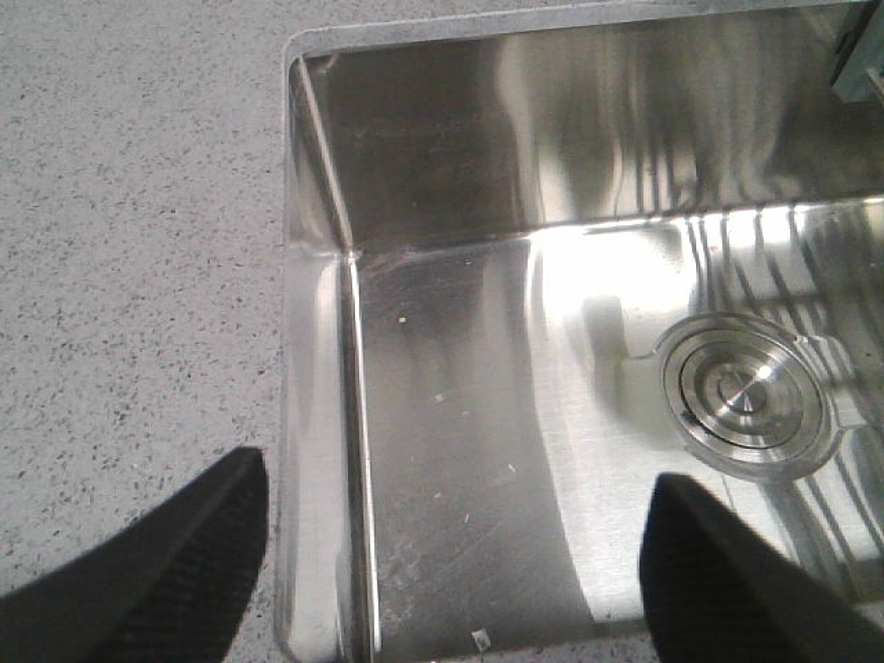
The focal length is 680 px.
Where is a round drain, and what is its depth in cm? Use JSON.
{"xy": [747, 399], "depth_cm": 50.6}
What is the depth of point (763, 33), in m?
0.45
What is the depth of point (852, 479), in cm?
47.5
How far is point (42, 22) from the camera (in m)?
0.42
